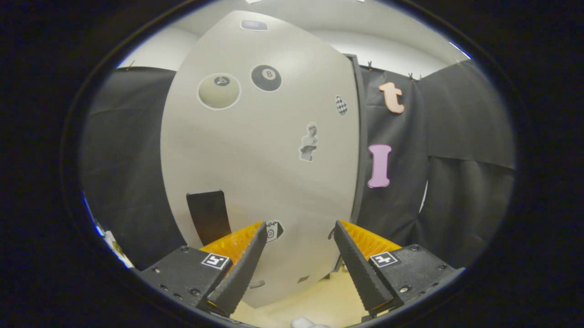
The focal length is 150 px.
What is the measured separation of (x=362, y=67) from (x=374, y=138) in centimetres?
67.2

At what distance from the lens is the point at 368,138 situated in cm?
83.8

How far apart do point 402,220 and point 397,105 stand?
0.99 metres

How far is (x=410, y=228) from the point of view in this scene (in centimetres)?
82.8

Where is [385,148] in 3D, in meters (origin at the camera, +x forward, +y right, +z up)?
(0.823, 0.578, 0.128)

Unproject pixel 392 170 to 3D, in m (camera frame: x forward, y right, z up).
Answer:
(0.832, 0.641, -0.036)

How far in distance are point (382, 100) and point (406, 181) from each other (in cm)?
67.3

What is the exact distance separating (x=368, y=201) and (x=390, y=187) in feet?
0.63

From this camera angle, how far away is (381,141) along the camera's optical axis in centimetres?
82.6

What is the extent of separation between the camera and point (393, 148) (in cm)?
81.6

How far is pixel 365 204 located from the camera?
2.877ft

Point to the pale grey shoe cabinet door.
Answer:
[260, 159]

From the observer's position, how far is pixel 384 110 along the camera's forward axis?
2.617 ft

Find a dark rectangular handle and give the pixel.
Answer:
[207,221]

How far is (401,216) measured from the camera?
2.764ft

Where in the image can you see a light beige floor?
(315, 296)

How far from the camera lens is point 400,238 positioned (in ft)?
2.79
